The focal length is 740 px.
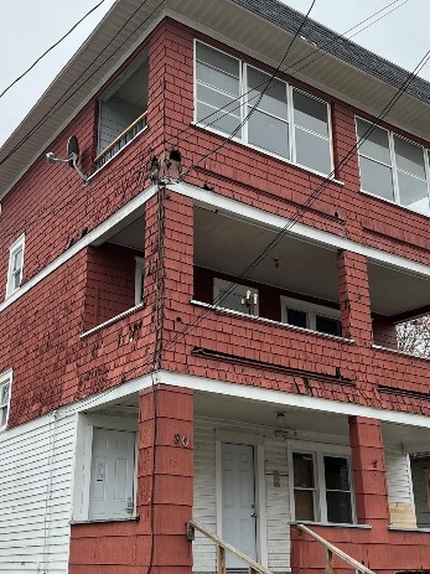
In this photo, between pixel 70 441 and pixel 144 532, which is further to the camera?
pixel 70 441

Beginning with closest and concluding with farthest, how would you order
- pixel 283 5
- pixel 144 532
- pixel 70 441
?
1. pixel 144 532
2. pixel 70 441
3. pixel 283 5

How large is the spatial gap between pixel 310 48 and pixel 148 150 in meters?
3.97

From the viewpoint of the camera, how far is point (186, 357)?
10.4m

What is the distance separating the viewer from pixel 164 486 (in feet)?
31.1

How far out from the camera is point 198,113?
12.3m

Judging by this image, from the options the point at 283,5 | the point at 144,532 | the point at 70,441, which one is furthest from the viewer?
the point at 283,5

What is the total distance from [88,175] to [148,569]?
24.3ft

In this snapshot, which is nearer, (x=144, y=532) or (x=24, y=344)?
(x=144, y=532)

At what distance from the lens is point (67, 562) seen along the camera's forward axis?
11095mm

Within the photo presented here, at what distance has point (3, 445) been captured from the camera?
14.7 m

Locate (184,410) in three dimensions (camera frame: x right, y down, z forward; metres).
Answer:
(-0.42, 1.69, 10.07)

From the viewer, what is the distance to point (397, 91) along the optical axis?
14.7 meters

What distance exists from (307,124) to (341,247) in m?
2.47

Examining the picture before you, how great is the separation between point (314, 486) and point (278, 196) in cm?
590

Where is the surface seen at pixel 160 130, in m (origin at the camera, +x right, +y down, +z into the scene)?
(-0.84, -2.40, 11.51)

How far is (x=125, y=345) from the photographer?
10.9 meters

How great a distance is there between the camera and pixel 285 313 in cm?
1551

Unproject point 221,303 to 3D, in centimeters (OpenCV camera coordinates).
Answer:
(12, 31, 1431)

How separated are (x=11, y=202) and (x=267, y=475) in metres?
8.73

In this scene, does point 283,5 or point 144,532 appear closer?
point 144,532

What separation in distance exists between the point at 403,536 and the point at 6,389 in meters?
8.36

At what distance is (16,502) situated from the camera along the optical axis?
1338 centimetres
